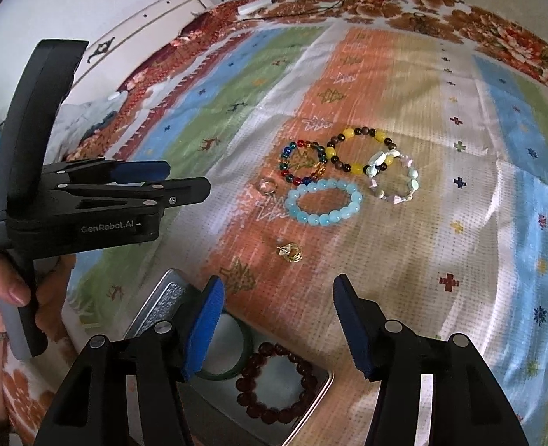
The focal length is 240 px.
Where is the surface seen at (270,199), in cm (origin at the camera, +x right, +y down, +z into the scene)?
(-0.4, -2.5, 26.2)

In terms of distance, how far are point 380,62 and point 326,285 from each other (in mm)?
414

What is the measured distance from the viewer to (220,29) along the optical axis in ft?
2.136

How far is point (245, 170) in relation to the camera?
0.289m

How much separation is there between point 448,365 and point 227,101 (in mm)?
444

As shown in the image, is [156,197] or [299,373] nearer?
[156,197]

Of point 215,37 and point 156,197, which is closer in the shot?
point 156,197

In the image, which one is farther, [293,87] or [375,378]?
[293,87]

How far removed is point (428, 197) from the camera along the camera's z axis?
21.1 centimetres

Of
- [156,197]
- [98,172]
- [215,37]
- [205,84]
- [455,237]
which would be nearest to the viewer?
[156,197]

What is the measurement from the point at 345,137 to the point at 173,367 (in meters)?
0.290

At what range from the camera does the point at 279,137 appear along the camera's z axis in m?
0.305

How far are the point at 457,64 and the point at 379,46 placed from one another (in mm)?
176

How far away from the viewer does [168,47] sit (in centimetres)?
68.4

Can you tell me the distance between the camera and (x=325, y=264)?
21.3 cm

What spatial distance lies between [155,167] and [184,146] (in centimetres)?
17.6

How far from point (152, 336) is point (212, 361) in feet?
0.491

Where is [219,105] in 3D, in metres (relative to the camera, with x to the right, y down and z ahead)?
(-0.100, -0.210, 0.385)

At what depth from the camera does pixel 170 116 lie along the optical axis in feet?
1.379

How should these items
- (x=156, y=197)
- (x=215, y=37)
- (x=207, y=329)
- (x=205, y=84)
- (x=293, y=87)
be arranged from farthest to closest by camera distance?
(x=215, y=37)
(x=205, y=84)
(x=293, y=87)
(x=156, y=197)
(x=207, y=329)

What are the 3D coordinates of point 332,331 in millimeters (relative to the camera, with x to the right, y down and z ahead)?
(48, 91, 182)

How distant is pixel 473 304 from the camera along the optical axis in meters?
0.146

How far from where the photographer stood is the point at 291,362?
6.89 inches
